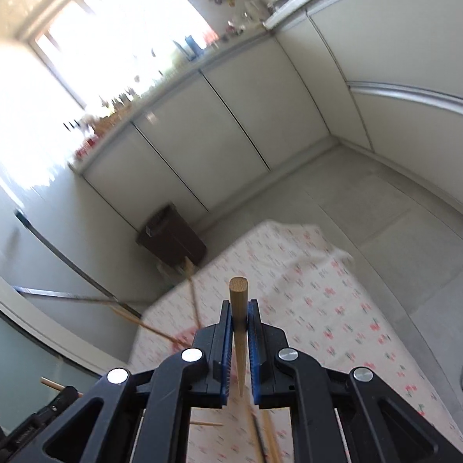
the dark bin - width ... 22 cm
the dark bin distance from lens ... 103 cm
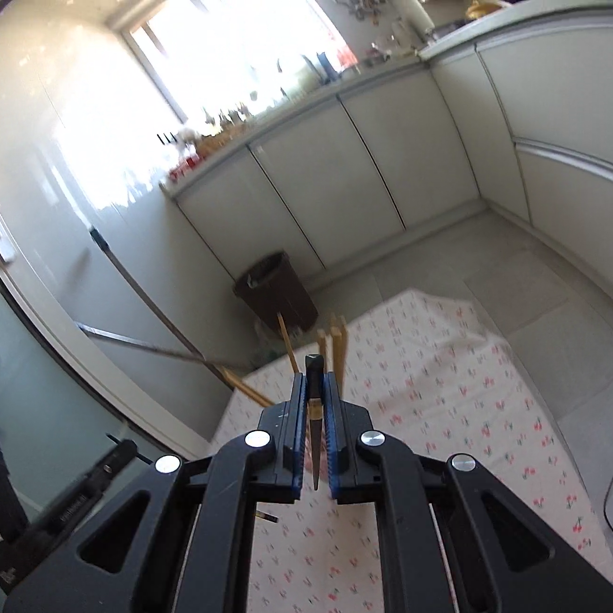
the dark bin distance from lens ... 103 cm
